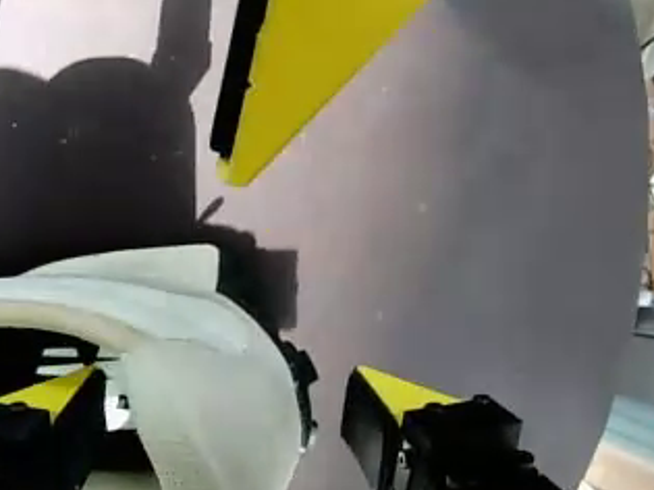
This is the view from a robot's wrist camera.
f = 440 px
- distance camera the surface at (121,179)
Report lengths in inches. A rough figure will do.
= 6
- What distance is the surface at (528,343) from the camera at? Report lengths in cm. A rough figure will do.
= 21
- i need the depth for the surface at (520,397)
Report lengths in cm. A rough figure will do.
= 21
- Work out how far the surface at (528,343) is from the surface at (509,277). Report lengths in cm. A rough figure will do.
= 4
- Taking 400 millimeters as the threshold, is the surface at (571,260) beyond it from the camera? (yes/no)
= no
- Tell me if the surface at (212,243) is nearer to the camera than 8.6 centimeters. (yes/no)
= no
